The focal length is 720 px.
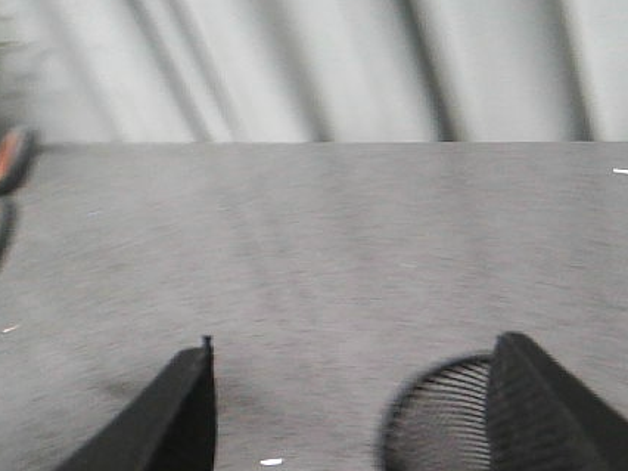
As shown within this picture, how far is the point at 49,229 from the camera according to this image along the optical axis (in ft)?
2.75

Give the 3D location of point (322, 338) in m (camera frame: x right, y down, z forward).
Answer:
(0.006, 0.074, 0.523)

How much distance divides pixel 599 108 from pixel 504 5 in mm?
126

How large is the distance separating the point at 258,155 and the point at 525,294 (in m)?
0.43

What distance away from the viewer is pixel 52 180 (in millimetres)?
976

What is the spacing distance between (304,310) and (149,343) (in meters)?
0.13

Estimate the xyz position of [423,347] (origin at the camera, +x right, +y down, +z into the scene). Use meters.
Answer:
(0.073, 0.075, 0.484)

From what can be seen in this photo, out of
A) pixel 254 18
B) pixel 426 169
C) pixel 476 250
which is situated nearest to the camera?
pixel 476 250

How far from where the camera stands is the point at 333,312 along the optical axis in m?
0.55

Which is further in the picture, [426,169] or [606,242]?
[426,169]

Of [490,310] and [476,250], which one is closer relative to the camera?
[490,310]

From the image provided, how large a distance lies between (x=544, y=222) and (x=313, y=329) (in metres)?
0.20

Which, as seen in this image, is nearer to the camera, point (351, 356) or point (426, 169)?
point (351, 356)

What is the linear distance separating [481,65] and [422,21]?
79 mm

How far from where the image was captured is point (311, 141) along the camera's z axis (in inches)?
33.24

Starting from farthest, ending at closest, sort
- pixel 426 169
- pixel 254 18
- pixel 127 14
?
pixel 127 14, pixel 254 18, pixel 426 169

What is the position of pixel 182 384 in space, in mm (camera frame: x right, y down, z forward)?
(-17, 20, 99)

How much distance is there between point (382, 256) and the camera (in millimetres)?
589

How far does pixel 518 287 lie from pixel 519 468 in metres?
0.42

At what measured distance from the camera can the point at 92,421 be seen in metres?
0.53

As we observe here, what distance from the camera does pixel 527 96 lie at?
659 mm

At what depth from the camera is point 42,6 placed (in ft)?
3.12

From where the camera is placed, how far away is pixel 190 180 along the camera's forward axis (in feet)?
2.75
